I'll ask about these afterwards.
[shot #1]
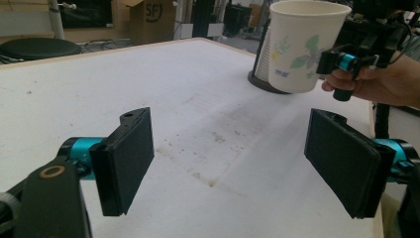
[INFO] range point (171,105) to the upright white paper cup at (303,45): 19.5 centimetres.
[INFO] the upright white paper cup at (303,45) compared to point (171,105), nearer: The upright white paper cup at (303,45).
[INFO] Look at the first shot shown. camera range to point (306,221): 19.0 centimetres.
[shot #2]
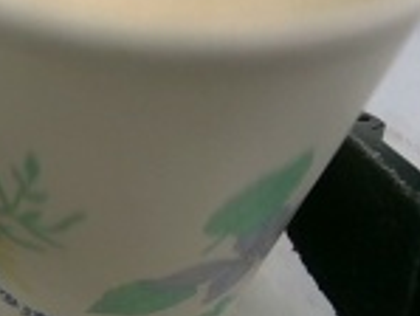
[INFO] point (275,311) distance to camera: 12.7 centimetres.
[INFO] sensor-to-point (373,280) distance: 8.8 centimetres.
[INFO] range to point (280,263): 13.4 centimetres.
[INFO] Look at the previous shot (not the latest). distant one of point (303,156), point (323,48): Point (303,156).
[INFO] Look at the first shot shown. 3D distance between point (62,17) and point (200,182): 282.4 centimetres.
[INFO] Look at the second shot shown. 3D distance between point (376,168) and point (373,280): 1.5 centimetres.
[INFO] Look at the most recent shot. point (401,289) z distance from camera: 8.3 centimetres.
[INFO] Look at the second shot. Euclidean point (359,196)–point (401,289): 1.4 centimetres.
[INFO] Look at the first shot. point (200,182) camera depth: 20.8 centimetres.
